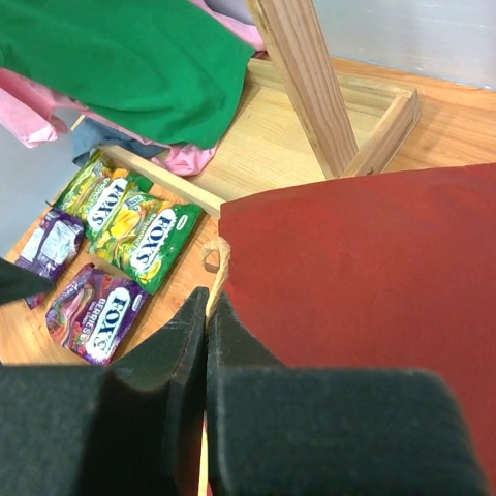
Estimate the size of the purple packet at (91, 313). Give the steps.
Physical span ≈ 11.8 cm
Edge pixels: (70, 348), (116, 276)
Apparent span = √((116 - 70)² + (348 - 276)²) = 85 px
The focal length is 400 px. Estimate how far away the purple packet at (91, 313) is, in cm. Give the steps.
Distance from the camera = focal length · physical span / apparent span = 400 · 11.8 / 85 = 55.5 cm
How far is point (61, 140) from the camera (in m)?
0.798
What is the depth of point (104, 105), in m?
0.578
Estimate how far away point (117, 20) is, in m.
0.594
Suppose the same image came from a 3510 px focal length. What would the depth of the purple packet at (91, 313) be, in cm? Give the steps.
Distance from the camera = focal length · physical span / apparent span = 3510 · 11.8 / 85 = 487.3 cm
